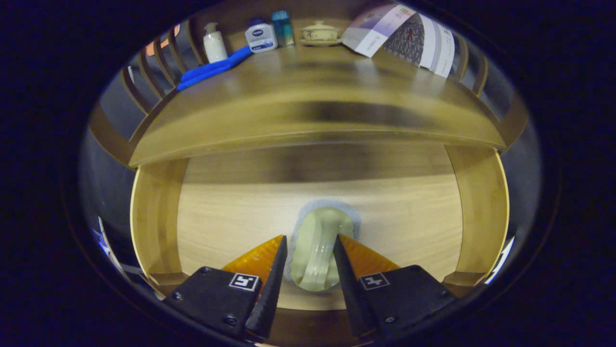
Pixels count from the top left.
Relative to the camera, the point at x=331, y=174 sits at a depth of 20 centimeters.
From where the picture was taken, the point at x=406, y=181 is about 18 centimeters away.
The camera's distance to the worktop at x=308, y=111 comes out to 10 centimeters.
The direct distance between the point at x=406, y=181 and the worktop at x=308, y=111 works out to 17 centimeters.
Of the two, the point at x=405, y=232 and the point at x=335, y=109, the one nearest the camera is the point at x=335, y=109.
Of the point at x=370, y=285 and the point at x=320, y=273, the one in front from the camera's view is the point at x=370, y=285.
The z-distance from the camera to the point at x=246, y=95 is 11 centimeters.
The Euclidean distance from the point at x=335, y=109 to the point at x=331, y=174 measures 11 centimeters.
